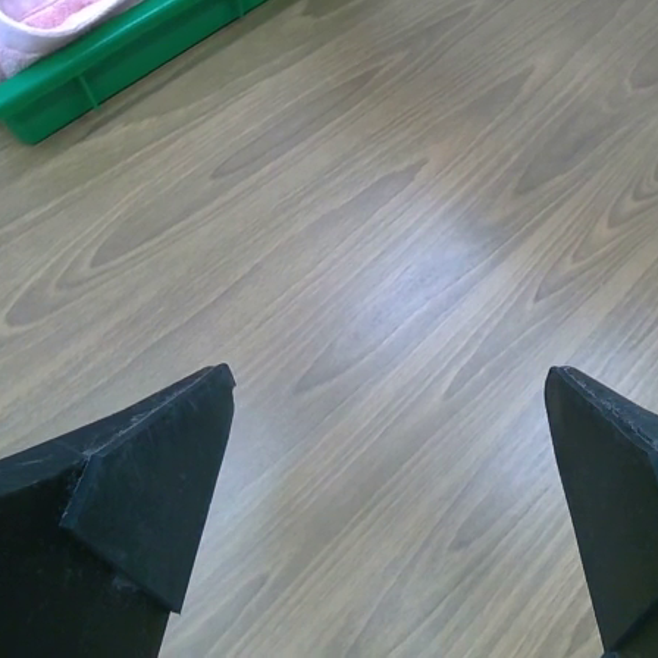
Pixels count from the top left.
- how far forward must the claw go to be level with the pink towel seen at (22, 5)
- 25.0 centimetres
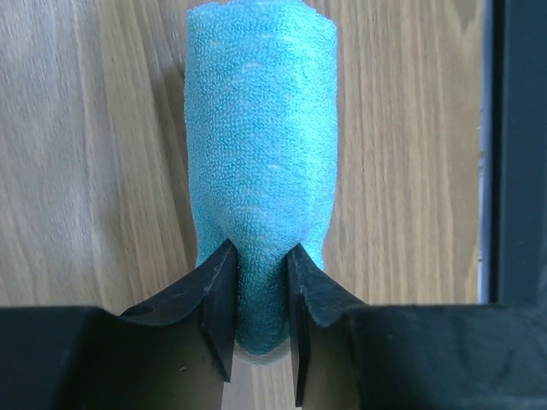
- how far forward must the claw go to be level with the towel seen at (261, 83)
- 1.7 centimetres
